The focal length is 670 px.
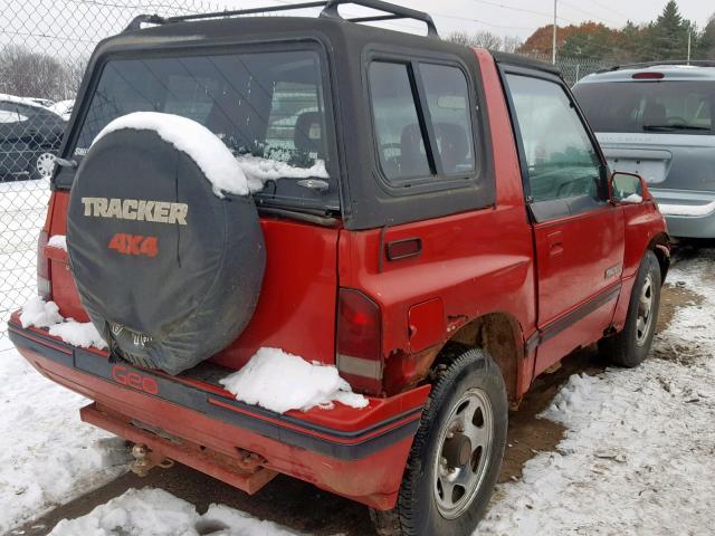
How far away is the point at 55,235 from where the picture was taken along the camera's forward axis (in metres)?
2.89

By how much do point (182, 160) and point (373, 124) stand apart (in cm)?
64

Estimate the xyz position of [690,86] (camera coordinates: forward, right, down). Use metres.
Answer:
(6.96, 3.45, -1.88)

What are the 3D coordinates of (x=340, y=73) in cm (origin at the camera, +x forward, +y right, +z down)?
(219, -6, -64)

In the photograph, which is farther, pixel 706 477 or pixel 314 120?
pixel 706 477

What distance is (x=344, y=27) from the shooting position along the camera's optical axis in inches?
87.6

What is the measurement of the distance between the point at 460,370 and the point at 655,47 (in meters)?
71.8

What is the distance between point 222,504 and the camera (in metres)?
2.95

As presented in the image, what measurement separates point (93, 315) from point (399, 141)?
126 cm

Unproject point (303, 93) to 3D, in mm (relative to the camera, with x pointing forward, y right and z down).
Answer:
(2326, -187, -604)

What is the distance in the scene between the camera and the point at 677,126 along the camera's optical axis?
6.85m

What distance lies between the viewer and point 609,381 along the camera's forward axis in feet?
14.6

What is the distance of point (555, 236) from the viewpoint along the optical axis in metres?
3.22

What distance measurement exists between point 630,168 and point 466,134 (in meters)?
4.86

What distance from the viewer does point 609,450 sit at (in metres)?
3.50

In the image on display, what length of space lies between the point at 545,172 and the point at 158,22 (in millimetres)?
1982

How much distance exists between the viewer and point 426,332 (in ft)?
7.48

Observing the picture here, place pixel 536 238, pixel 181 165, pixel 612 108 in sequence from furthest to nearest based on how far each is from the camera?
pixel 612 108 > pixel 536 238 > pixel 181 165

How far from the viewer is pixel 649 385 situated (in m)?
4.39

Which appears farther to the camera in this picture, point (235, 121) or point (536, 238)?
point (536, 238)

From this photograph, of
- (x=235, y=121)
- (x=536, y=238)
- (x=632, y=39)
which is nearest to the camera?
(x=235, y=121)

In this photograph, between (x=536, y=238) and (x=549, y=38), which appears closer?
(x=536, y=238)

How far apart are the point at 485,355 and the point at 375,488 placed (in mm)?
758
